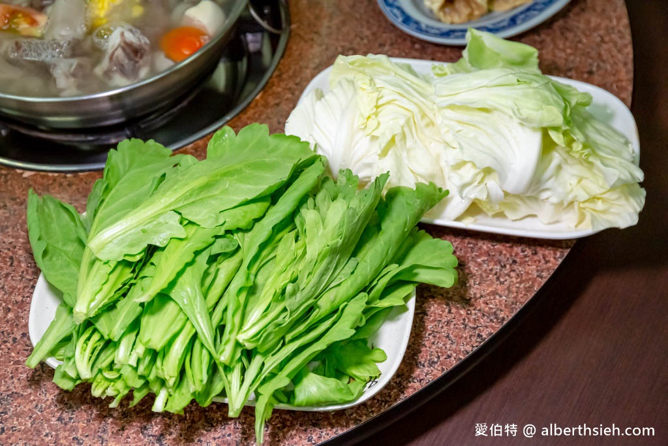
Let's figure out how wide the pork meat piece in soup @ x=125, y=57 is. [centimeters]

4.6cm

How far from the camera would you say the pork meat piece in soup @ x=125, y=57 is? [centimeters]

67.2cm

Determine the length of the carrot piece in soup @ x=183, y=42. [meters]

0.036m

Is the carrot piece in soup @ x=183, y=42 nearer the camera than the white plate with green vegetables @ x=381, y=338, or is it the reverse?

the white plate with green vegetables

